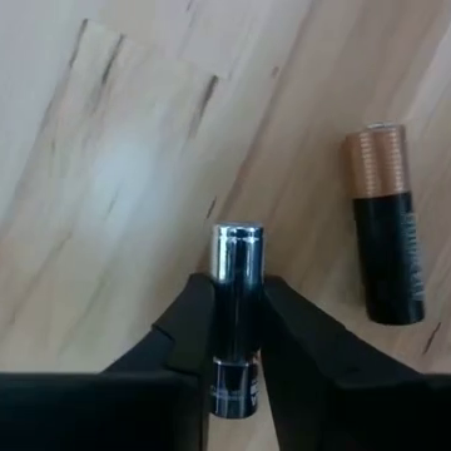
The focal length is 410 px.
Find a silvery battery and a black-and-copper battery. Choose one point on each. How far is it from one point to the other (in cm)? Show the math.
Silvery battery: pixel (236, 256), depth ≈ 9.1 cm
Black-and-copper battery: pixel (383, 226), depth ≈ 8.9 cm
Gap across the image ≈ 3.3 cm
Depth gap = 9.1 - 8.9 = 0.2 cm
Straight-line distance = sqrt(gap across the image^2 + depth gap^2) = sqrt(3.3^2 + 0.2^2) = 3.3 cm
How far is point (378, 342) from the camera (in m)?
0.099
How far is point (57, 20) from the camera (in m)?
0.088
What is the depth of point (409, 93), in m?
0.089
